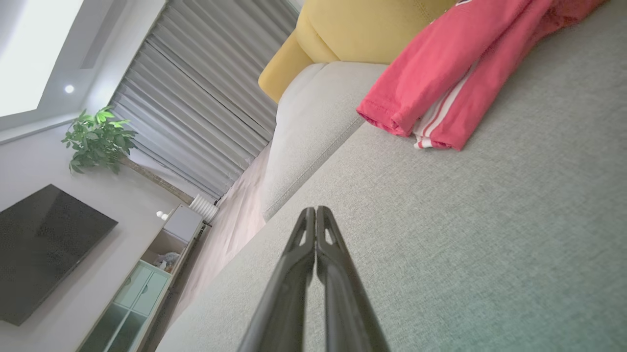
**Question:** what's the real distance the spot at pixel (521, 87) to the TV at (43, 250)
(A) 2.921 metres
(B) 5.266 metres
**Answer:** A

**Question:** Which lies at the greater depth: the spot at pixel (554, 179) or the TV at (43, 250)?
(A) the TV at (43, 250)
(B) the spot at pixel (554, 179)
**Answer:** A

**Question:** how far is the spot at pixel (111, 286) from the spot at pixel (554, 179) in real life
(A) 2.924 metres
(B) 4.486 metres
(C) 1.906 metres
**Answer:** A

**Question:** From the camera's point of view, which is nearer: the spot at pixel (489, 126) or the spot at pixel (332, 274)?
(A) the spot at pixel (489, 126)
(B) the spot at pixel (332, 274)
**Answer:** B

